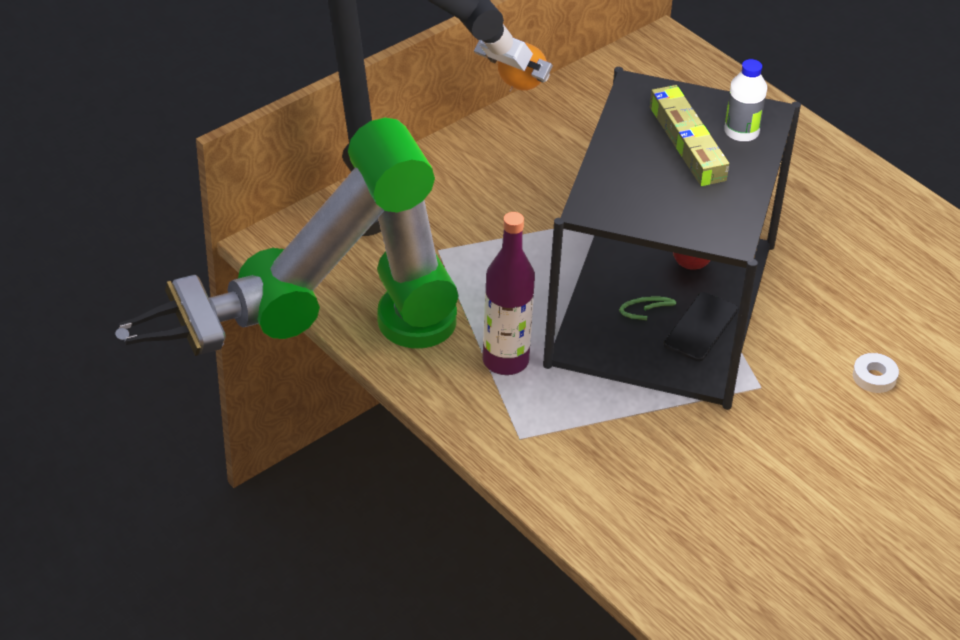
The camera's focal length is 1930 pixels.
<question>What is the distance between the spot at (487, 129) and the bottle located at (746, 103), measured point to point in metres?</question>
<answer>0.68 m</answer>
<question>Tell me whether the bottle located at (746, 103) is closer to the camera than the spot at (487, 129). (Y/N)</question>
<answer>Y</answer>
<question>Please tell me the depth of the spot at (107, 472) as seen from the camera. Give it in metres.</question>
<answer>3.75 m</answer>
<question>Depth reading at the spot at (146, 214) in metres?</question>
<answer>4.29 m</answer>
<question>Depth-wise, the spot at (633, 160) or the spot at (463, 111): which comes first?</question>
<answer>The spot at (633, 160)</answer>
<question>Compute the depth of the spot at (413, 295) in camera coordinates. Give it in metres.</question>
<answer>3.04 m</answer>
